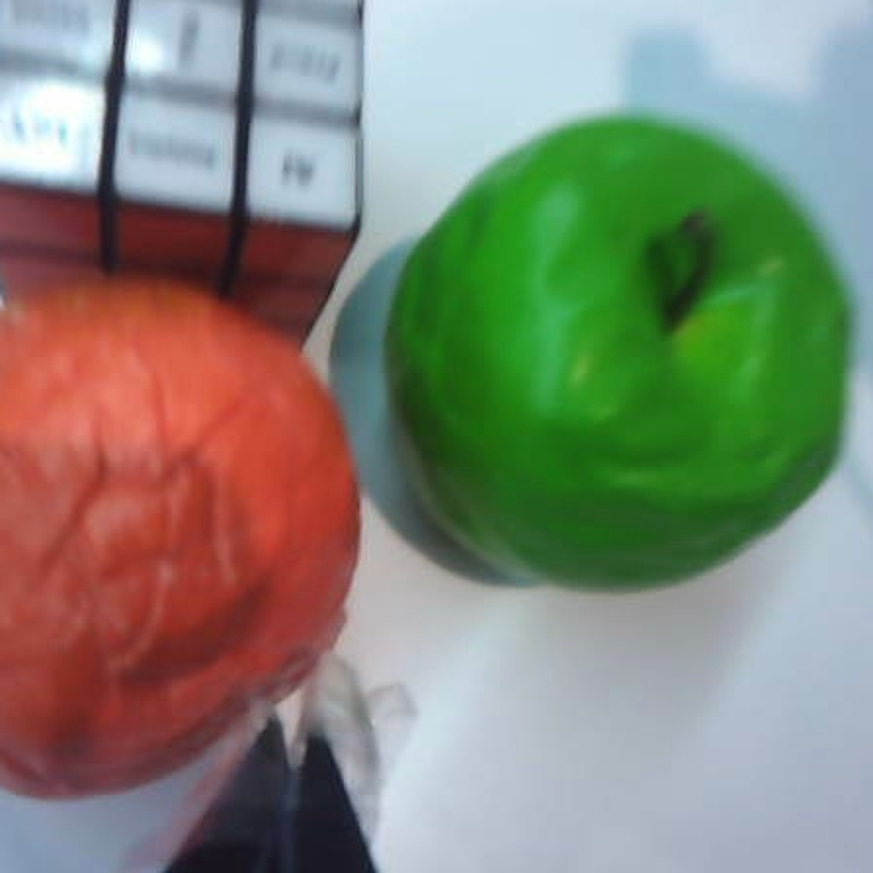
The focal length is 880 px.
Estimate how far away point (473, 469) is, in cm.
14.1
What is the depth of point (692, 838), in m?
0.183
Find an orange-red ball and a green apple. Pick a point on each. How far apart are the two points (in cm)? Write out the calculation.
Orange-red ball: pixel (108, 543), depth ~ 10.5 cm
Green apple: pixel (623, 346), depth ~ 12.8 cm
Offset across the image ~ 7.2 cm
Depth offset = 12.8 - 10.5 = 2.3 cm
Straight-line distance = sqrt(offset across the image**2 + depth offset**2) = sqrt(7.2**2 + 2.3**2) = 7.6 cm
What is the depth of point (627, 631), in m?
0.191
